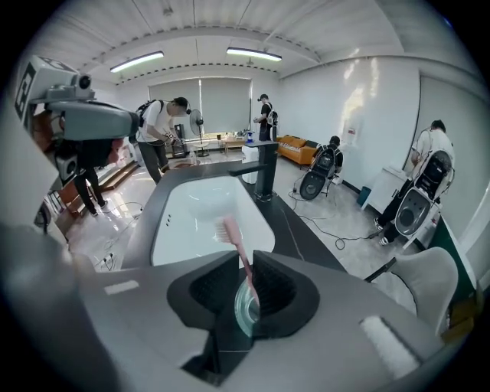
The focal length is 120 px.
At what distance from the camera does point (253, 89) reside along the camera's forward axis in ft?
9.874

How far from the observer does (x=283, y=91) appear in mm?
2964

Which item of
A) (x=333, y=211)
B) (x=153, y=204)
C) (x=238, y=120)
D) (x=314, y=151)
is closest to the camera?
(x=153, y=204)

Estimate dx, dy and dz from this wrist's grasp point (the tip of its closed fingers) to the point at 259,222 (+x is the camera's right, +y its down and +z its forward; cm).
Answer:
(4.3, 2.9, 21.9)

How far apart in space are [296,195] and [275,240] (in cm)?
168.1

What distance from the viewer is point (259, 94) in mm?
3154

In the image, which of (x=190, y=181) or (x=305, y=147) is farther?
(x=305, y=147)

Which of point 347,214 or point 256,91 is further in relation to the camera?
point 256,91

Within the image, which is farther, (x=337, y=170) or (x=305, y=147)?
(x=305, y=147)

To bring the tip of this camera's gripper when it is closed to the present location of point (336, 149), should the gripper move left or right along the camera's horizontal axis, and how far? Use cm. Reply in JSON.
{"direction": "right", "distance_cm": 133.8}

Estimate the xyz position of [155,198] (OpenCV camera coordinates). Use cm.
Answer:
(-36.1, 1.9, 38.5)

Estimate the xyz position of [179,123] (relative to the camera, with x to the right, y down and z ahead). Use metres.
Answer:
(-2.201, -2.283, 3.092)

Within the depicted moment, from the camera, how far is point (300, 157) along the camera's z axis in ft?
8.059

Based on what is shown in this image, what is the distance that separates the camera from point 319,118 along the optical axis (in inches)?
88.04

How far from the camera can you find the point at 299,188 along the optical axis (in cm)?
194.7

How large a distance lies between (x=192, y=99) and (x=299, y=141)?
11.433 ft

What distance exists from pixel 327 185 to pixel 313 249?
206.6cm

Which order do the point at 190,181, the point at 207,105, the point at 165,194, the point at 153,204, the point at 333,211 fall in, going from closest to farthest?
the point at 153,204, the point at 165,194, the point at 190,181, the point at 333,211, the point at 207,105

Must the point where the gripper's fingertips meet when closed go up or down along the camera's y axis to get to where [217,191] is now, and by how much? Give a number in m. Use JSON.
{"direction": "up", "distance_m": 0.061}

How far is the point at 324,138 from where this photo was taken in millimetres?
2291

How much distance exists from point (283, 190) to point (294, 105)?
113.49 inches

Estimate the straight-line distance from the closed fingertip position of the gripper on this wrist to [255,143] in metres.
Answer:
0.276

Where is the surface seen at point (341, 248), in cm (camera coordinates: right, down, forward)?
(105.8, 61.3, 100.5)

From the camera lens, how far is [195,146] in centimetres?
286.7

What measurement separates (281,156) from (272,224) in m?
3.480

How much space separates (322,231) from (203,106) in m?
4.352

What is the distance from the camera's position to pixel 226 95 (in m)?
3.006
